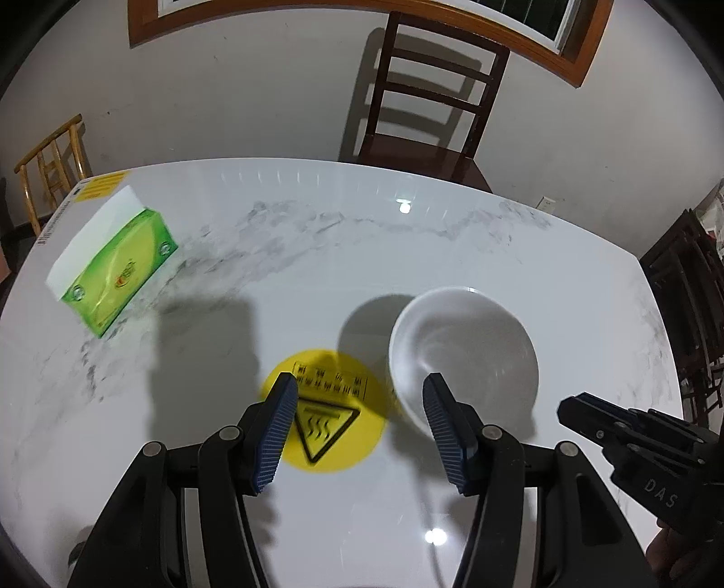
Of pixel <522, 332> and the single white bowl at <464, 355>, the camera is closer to pixel <522, 332>.
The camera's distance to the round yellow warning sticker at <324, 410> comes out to 20.1 centimeters.
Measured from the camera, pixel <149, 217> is 19.9 centimeters away.
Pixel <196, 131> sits 72.3 centimeters from the camera.
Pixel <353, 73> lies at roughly 62.2 centimeters from the camera.
